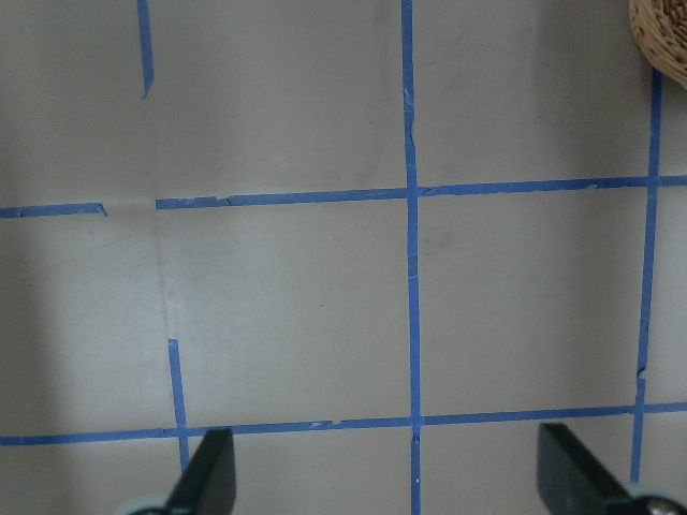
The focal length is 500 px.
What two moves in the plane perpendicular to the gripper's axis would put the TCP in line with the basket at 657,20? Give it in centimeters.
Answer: right by 23.5, up by 21.9
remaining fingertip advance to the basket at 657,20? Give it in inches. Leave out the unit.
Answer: 10.3
